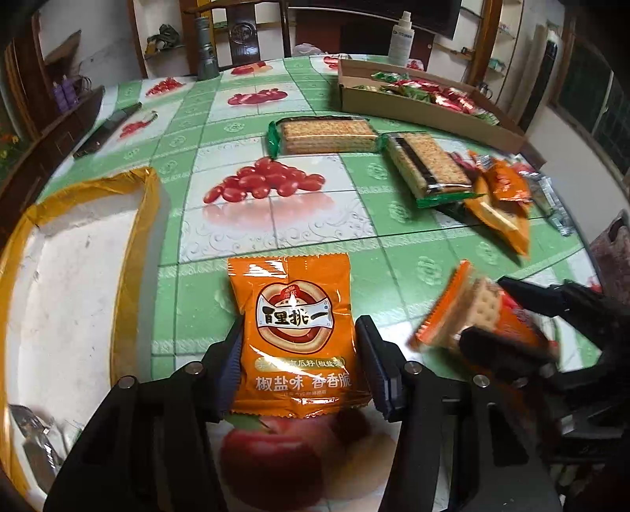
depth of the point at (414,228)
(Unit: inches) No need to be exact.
The camera is 7 inches from the point at (414,228).

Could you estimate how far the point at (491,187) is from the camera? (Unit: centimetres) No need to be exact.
17 centimetres from the camera.

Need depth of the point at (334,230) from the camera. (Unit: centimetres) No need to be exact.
The camera is 16 centimetres from the point at (334,230).

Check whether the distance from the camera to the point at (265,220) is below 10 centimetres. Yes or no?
no

